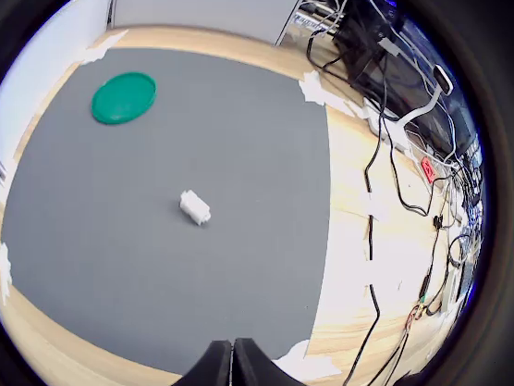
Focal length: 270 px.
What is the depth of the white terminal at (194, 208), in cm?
22.2
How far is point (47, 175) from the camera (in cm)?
21.1
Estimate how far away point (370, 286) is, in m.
0.242
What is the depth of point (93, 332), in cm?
17.3
